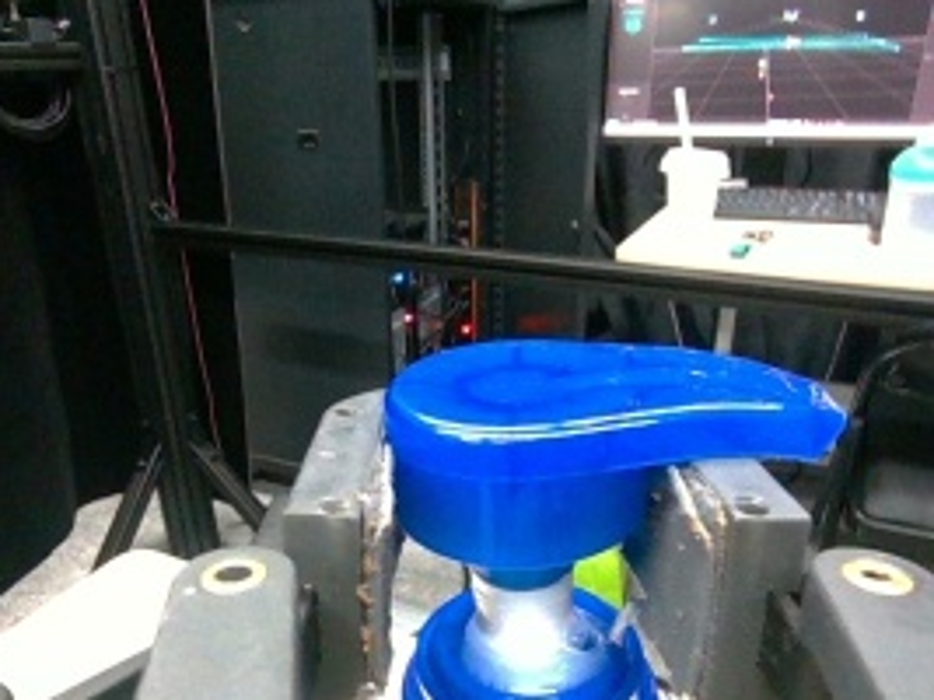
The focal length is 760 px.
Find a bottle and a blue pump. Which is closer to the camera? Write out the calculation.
Bottle: at (928, 169), depth ≈ 97.2 cm
Blue pump: at (536, 428), depth ≈ 8.0 cm
Compare the depths: 8.0 < 97.2
Closer: blue pump
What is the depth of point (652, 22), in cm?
136.1
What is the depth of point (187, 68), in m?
1.35
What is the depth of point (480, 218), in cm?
195.4
